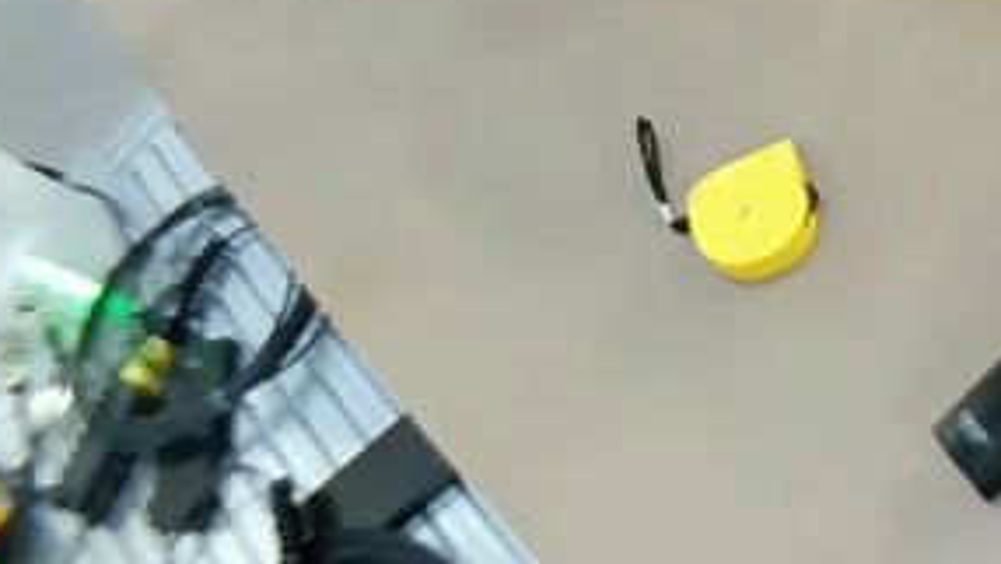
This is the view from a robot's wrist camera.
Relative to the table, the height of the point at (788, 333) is 0.000 meters.
